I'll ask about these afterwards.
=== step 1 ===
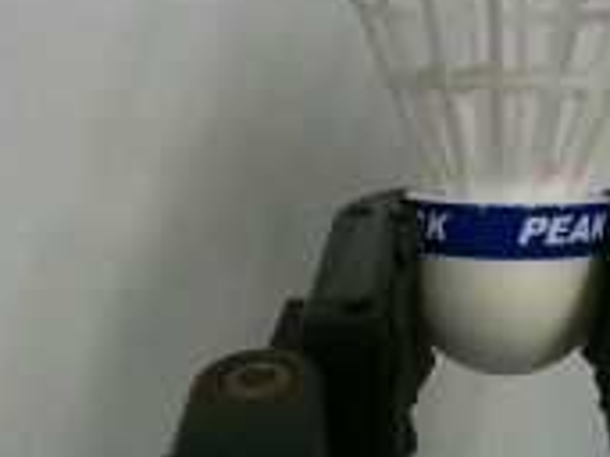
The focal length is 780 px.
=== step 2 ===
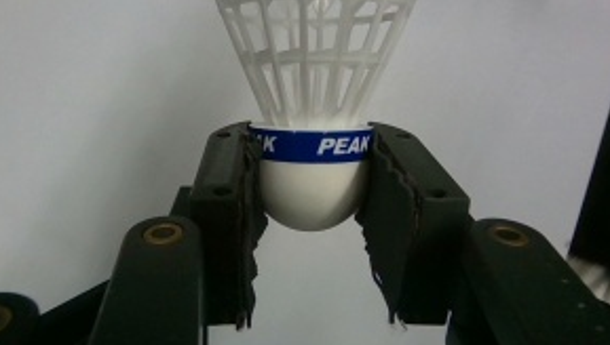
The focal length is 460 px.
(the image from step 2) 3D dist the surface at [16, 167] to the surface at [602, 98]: 0.330 m.
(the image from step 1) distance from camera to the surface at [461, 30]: 0.071 m.
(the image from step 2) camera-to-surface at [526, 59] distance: 0.275 m.
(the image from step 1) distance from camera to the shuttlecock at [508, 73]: 0.072 m.
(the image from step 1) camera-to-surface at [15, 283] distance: 0.199 m.
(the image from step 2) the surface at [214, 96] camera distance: 0.251 m.
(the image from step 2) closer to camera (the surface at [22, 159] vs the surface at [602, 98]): The surface at [22, 159].
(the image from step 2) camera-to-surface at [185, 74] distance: 0.252 m.
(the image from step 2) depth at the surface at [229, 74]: 0.255 m.
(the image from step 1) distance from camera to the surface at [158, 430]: 0.186 m.
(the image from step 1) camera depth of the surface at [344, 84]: 0.197 m.
